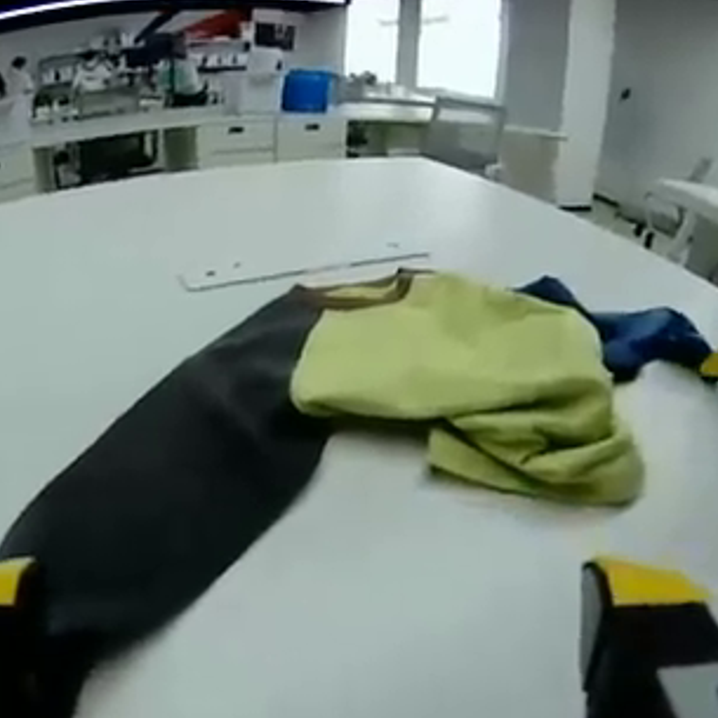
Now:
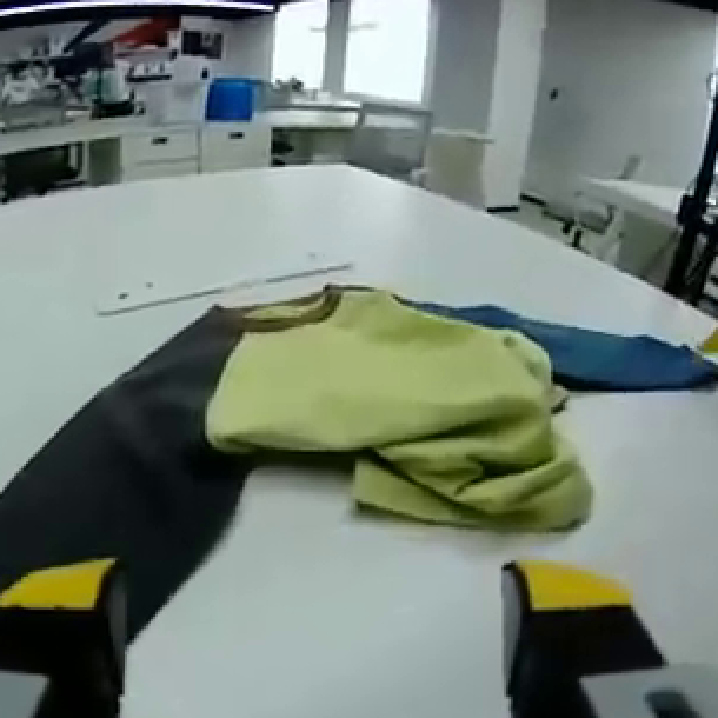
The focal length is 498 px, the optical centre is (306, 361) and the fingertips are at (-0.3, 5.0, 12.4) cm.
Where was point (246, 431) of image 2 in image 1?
[328, 397]
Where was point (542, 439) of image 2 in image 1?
[603, 416]
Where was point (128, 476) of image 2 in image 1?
[215, 436]
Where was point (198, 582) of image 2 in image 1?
[275, 537]
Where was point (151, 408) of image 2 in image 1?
[241, 374]
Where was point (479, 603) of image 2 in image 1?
[542, 573]
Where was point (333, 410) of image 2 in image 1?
[409, 382]
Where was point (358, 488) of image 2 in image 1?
[432, 454]
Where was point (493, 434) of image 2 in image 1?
[558, 409]
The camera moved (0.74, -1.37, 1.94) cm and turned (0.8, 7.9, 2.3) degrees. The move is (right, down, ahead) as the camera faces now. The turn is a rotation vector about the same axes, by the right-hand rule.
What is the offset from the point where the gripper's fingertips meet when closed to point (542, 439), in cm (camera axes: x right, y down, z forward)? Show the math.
Match in image 1: (603, 416)
Lens distortion: large, but it mostly cancels out here
With the camera's turn undone = (603, 416) rotated by (-0.8, -7.9, -2.3) degrees = (519, 409)
Shift in y = 409 − 439 = -30 px
Pixels from centre = 409 − 361 = 48 px
Depth = (focal length × move down − pixels from centre × move ahead) / shift = (498 × (-1.37) − 48 × 1.94) / (-30) = (-682.26 − 93.12) / (-30) = -775.38 / (-30) = 25.8 cm
Right of the camera ≈ 13.4 cm
Down from the camera ≈ 4.4 cm
Offset = (right, down, depth) − fingertips = (13.4, 4.4, 25.8) − (-0.3, 5.0, 12.4) = (13.7, -0.6, 13.4) cm
Between the fingers? no
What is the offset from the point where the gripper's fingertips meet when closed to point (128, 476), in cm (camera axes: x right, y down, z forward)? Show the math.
Match in image 1: (215, 436)
Lens distortion: too large to triangulate
Estimated depth ≈ 26.5 cm
Right of the camera ≈ -10.1 cm
Down from the camera ≈ 6.5 cm
Offset = (right, down, depth) − fingertips = (-10.1, 6.5, 26.5) − (-0.3, 5.0, 12.4) = (-9.8, 1.5, 14.1) cm
Between the fingers? no
